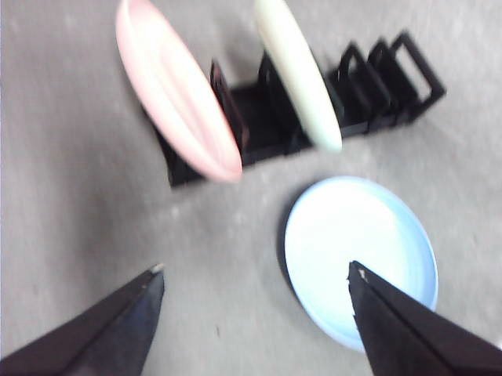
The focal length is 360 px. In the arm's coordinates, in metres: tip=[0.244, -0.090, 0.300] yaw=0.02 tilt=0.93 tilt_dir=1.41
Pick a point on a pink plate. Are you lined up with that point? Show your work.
Pink plate: at (176, 111)
Where the gripper would land if lowered vertically: (194, 361)
Gap right in the image ≈ -0.042 m
Gap up in the image ≈ 0.169 m
Image right, in the arm's axes = (cos(yaw), sin(yaw)) = (cos(0.02), sin(0.02)) = (1.000, 0.020)
Image up, in the arm's axes = (-sin(yaw), cos(yaw)) = (-0.020, 1.000)
Move = gap right × image right + gap up × image up = -0.042 × (1.000, 0.020) + 0.169 × (-0.020, 1.000) = (-0.045, 0.168) m
New position = tip + move = (0.244, -0.090) + (-0.045, 0.168) = (0.199, 0.078) m
Length of the move = √((-0.045)² + 0.168²) = 0.174 m
Lined up (within 0.02 m)? 0.174 ≥ 0.02, so no
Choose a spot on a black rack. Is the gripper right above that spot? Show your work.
Black rack: at (373, 95)
Where the gripper would land if lowered vertically: (194, 361)
Gap right in the image ≈ 0.219 m
Gap up in the image ≈ 0.338 m
Image right, in the arm's axes = (cos(yaw), sin(yaw)) = (cos(0.02), sin(0.02)) = (1.000, 0.020)
Image up, in the arm's axes = (-sin(yaw), cos(yaw)) = (-0.020, 1.000)
Move = gap right × image right + gap up × image up = 0.219 × (1.000, 0.020) + 0.338 × (-0.020, 1.000) = (0.212, 0.342) m
New position = tip + move = (0.244, -0.090) + (0.212, 0.342) = (0.456, 0.252) m
Length of the move = √(0.212² + 0.342²) = 0.402 m
Lined up (within 0.02 m)? 0.402 ≥ 0.02, so no
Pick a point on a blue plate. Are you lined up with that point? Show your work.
Blue plate: at (346, 219)
Where the gripper would land if lowered vertically: (194, 361)
Gap right in the image ≈ 0.182 m
Gap up in the image ≈ 0.169 m
Image right, in the arm's axes = (cos(yaw), sin(yaw)) = (cos(0.02), sin(0.02)) = (1.000, 0.020)
Image up, in the arm's axes = (-sin(yaw), cos(yaw)) = (-0.020, 1.000)
Move = gap right × image right + gap up × image up = 0.182 × (1.000, 0.020) + 0.169 × (-0.020, 1.000) = (0.179, 0.173) m
New position = tip + move = (0.244, -0.090) + (0.179, 0.173) = (0.423, 0.083) m
Length of the move = √(0.179² + 0.173²) = 0.249 m
Lined up (within 0.02 m)? 0.249 ≥ 0.02, so no
